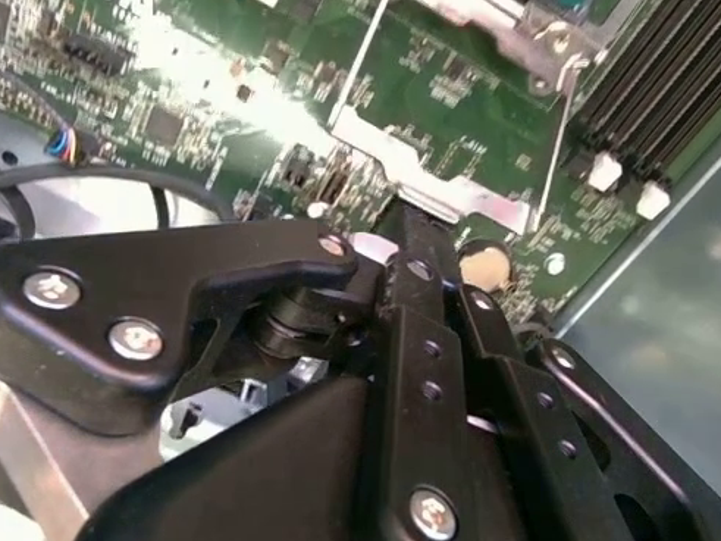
**Question:** Find the depth of the point at (13,452). [centimetres] A rough figure will do. Return JSON.
**Answer:** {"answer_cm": 7}

**Question:** Length of the straight line joining the round silver battery at (489,266) and the silver cpu cover at (486,6) in centimetres? A rough figure will do. Return JSON.
**Answer:** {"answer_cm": 9}

**Question:** what is distance of the round silver battery at (489,266) to the camera
[centimetres] A rough figure will do. Return JSON.
**Answer:** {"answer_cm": 21}

**Question:** camera to the silver cpu cover at (486,6) distance pls
[centimetres] A rough figure will do. Return JSON.
**Answer:** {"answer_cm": 17}

**Question:** Distance from camera: which is greater, the point at (662,343) or the point at (125,394)? Return JSON.
**Answer:** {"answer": "point at (662,343)"}

